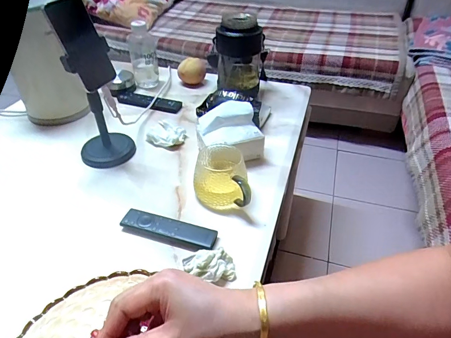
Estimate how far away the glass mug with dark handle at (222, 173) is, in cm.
59.7
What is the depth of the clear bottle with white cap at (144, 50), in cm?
90.8
